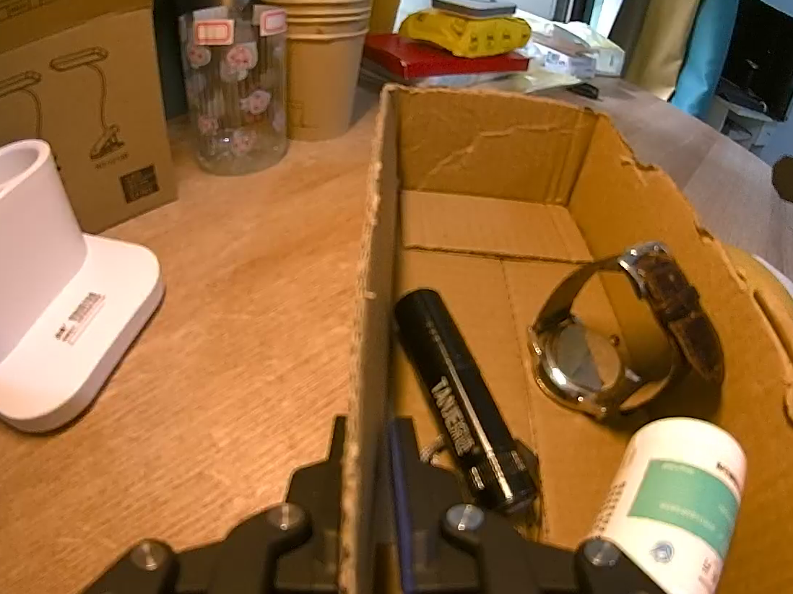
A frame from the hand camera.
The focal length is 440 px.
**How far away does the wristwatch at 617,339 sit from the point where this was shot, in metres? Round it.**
0.17 metres.

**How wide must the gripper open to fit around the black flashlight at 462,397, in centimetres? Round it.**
2 centimetres.

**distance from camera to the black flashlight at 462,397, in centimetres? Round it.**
13 centimetres.

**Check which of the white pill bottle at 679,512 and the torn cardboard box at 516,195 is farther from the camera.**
The torn cardboard box.

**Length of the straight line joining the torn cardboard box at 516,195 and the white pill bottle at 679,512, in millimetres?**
203 millimetres.

